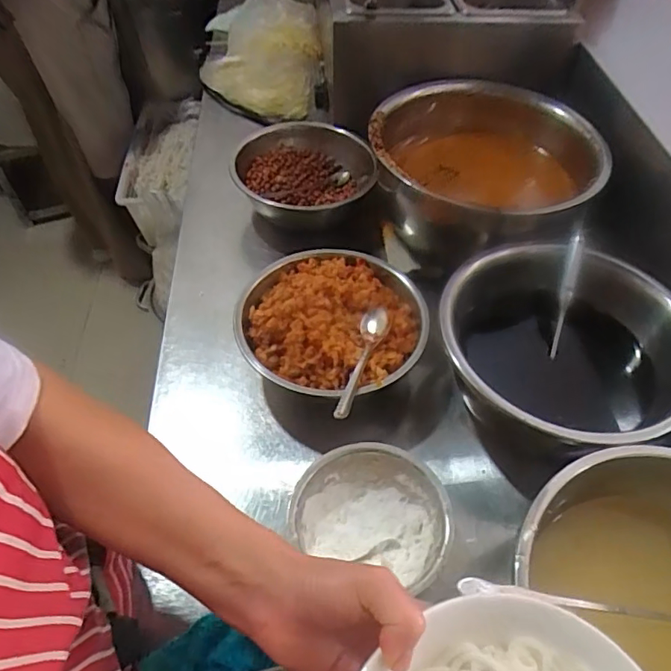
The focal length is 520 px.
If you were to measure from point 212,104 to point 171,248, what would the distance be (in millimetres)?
420

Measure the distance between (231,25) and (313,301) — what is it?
0.771 m

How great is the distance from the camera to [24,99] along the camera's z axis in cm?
140.8

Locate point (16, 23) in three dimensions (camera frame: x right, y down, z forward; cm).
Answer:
(-67.0, -65.6, 116.9)

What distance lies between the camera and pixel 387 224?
2.549 feet

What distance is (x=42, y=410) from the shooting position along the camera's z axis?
1.012ft

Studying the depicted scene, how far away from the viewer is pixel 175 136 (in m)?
1.466

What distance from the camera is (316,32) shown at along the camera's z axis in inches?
42.09

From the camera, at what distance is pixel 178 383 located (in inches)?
24.43

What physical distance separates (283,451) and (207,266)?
32.5 cm

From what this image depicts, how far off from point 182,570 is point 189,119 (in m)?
1.406

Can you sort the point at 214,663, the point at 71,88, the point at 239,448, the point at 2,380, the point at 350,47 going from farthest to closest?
the point at 71,88 → the point at 350,47 → the point at 239,448 → the point at 214,663 → the point at 2,380

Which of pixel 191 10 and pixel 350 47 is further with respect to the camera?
pixel 191 10

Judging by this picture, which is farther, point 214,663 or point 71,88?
point 71,88

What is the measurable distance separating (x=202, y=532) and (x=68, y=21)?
4.102 feet

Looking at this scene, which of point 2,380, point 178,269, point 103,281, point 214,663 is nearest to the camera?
point 2,380

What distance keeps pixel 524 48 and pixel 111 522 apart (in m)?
0.811

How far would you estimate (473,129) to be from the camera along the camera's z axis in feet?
2.710

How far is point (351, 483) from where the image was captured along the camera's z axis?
52.8 centimetres

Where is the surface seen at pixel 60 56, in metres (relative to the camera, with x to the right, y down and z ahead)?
(-0.612, -0.622, 1.230)

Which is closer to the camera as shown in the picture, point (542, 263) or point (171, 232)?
point (542, 263)

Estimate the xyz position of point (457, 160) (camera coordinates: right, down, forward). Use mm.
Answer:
(200, -285, 854)

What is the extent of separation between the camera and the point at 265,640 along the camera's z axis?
28.2 cm
